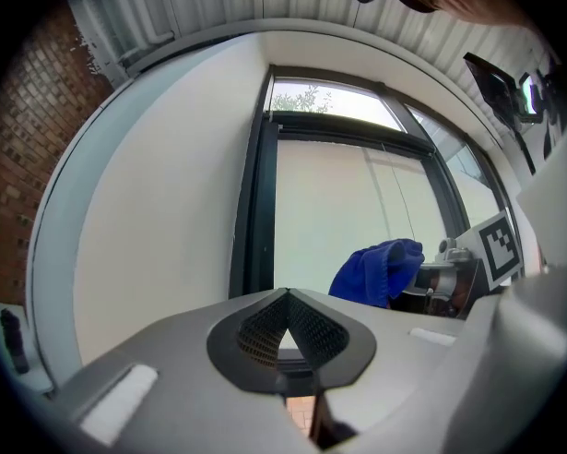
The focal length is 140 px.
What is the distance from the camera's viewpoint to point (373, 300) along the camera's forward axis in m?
0.107

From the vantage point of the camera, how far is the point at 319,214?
16.95 inches

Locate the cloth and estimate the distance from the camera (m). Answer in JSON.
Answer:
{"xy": [380, 267], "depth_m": 0.108}

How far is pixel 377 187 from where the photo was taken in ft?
1.546

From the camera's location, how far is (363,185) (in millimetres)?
470

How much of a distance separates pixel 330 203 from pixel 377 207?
18.5cm

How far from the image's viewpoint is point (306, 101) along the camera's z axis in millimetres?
860

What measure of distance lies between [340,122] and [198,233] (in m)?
0.592

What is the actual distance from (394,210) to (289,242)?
419 millimetres

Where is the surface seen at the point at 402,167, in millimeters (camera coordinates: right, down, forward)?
(574, -285, 517)

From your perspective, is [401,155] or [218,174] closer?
[218,174]

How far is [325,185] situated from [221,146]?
1.158 feet

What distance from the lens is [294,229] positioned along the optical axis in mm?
415

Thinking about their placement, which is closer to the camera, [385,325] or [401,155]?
[385,325]

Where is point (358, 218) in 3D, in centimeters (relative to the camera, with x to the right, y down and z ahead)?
(24.9, -2.9, 43.0)

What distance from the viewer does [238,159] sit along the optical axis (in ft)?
1.100

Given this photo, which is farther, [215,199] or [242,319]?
[215,199]

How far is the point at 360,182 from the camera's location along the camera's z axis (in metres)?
0.475
